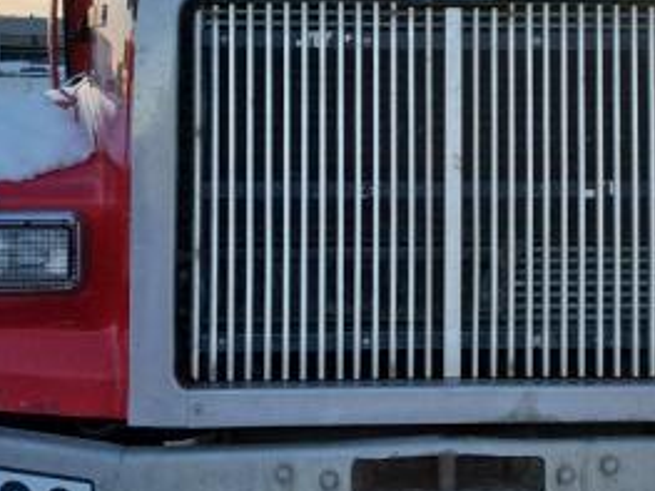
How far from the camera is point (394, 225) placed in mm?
3126

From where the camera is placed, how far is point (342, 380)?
10.3 feet

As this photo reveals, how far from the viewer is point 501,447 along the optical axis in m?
3.08

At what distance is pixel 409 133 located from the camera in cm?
311

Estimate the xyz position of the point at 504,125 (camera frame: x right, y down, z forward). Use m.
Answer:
(0.37, -0.25, 3.11)

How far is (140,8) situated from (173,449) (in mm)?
907

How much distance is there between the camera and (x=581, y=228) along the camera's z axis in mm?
3124

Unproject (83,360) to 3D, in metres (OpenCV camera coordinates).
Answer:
(-0.50, 0.23, 3.21)

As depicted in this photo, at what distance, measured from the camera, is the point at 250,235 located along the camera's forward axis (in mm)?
3126

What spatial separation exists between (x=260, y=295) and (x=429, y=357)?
375 millimetres

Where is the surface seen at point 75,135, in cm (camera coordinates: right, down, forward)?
(-59, -26, 361)

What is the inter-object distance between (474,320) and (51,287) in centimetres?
91

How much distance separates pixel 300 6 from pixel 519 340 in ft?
2.75

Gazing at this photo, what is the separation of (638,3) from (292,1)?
0.73 metres

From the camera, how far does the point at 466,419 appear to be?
313 cm

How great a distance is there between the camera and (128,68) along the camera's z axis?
10.7ft

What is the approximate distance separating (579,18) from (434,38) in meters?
0.31

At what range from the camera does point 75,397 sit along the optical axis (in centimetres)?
322
